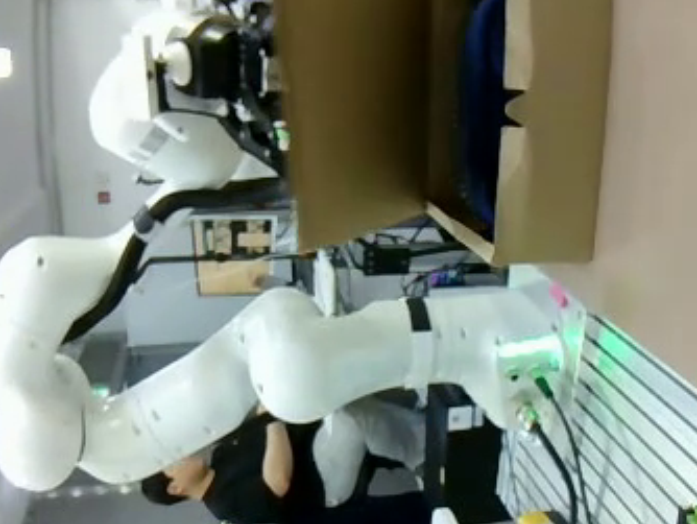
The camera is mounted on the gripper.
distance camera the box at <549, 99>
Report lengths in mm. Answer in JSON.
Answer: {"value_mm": 531}
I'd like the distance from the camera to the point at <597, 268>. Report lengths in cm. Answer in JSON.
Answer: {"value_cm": 57.1}
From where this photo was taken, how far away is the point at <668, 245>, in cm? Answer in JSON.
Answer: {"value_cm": 47.2}
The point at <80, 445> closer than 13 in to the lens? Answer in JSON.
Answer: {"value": false}
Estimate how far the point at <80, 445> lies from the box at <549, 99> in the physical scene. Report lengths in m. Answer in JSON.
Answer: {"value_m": 0.641}
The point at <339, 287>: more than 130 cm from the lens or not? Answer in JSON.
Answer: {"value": true}
